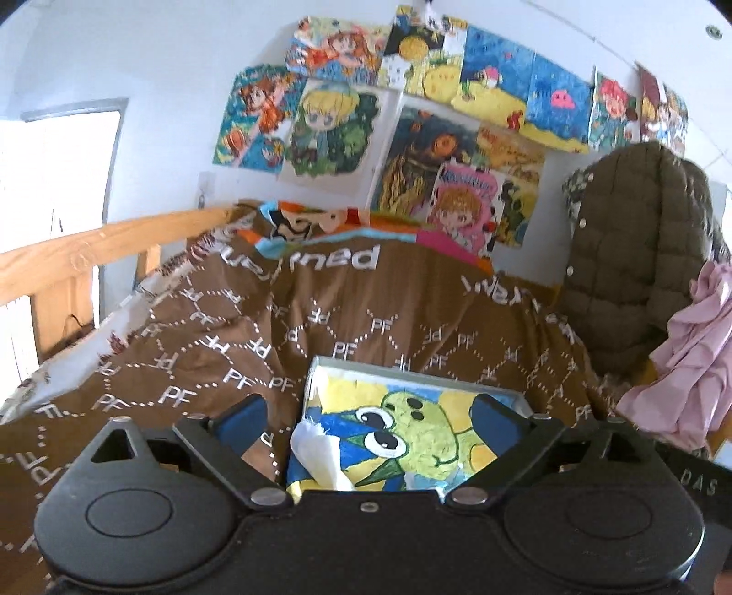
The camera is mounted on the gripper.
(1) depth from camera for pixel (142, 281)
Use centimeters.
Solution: 49.4 centimeters
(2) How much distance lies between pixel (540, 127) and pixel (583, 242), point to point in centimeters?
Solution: 46.8 centimeters
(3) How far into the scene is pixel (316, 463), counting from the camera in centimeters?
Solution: 30.4 centimeters
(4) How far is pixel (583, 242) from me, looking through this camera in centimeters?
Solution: 79.1 centimeters
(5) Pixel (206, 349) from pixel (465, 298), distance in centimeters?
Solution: 47.3 centimeters
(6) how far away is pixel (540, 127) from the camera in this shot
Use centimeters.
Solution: 93.6 centimeters
